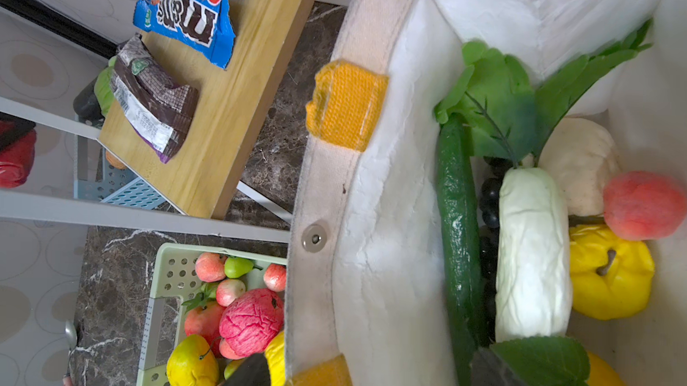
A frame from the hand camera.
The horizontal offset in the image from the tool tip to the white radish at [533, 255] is 3.8 inches right.
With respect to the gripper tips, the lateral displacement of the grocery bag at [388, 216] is 0.5 inches right.
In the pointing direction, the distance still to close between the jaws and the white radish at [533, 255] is 2.9 inches.
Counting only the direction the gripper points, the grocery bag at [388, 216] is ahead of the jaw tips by 4.0 inches.
